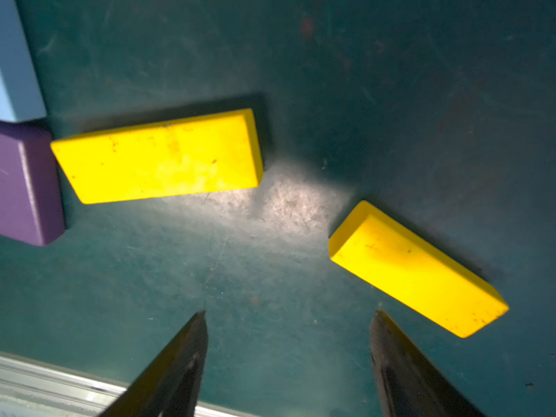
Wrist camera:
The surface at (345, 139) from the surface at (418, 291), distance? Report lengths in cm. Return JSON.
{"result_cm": 8.0}
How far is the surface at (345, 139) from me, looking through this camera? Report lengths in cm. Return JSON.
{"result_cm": 10.4}
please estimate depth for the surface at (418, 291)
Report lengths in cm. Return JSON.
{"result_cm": 11.8}
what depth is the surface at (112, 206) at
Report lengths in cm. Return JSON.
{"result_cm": 13.5}
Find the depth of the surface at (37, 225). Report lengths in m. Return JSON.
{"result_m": 0.128}
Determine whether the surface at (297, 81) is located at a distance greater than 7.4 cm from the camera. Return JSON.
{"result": true}
